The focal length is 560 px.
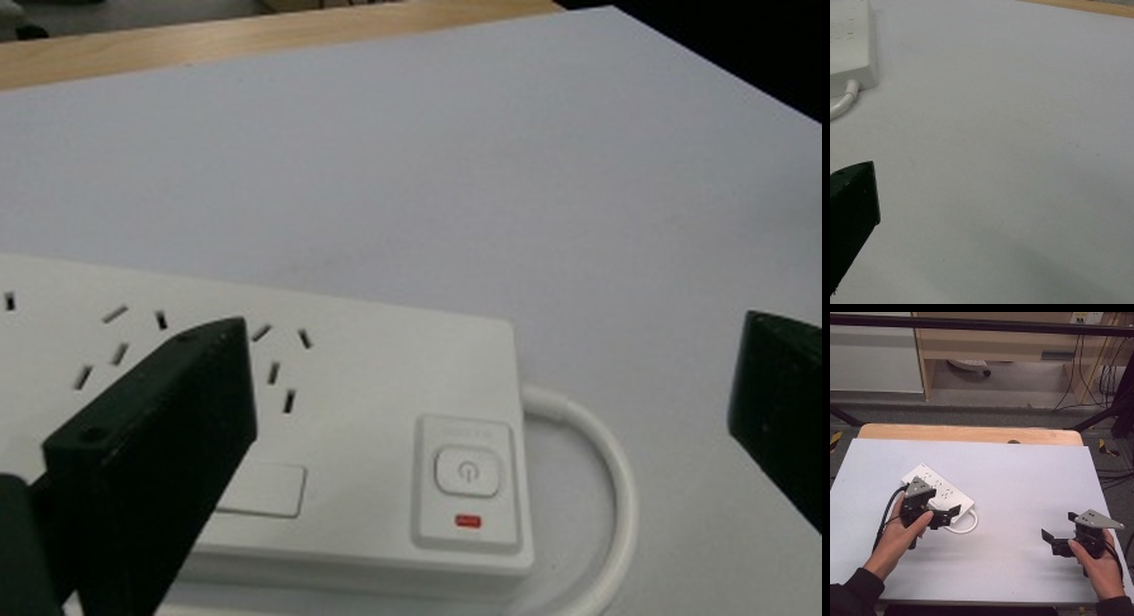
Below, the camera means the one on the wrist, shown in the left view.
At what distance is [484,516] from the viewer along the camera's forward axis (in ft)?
0.476

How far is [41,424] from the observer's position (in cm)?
14.6

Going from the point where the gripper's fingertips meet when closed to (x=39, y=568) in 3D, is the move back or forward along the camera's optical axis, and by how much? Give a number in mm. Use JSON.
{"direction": "back", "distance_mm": 61}

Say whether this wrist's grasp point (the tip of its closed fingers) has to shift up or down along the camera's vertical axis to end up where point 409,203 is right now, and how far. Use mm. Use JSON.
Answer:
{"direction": "up", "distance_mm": 58}

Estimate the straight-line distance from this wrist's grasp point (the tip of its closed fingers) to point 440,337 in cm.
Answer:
7.4

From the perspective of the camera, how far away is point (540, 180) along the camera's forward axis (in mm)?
300

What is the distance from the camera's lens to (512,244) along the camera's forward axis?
0.260 meters

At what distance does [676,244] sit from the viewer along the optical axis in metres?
0.280

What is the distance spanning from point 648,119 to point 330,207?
24.0 centimetres

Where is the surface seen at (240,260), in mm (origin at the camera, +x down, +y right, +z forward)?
(-19, -69, 229)

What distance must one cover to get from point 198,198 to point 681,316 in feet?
0.726

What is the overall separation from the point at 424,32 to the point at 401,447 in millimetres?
379

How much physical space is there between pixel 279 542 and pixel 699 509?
0.139 metres

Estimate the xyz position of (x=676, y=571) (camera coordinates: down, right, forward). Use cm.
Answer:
(8.2, 8.3, 16.9)

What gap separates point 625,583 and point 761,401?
0.348ft

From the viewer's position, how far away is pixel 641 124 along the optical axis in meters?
0.362

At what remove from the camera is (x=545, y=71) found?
395 millimetres

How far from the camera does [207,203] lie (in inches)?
9.77

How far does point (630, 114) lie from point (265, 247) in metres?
0.269

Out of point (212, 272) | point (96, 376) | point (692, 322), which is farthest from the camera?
point (692, 322)

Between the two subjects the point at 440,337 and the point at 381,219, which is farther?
the point at 381,219

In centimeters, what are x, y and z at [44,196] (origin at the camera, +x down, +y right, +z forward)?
(-4.6, -15.2, 23.7)

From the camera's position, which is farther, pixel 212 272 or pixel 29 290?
pixel 212 272

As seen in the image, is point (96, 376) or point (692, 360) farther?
point (692, 360)

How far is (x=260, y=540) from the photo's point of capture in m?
0.135

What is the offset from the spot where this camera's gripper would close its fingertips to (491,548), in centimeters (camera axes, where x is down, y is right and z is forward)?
(5.4, 0.6, 2.8)

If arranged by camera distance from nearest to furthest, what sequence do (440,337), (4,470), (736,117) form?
(4,470) < (440,337) < (736,117)
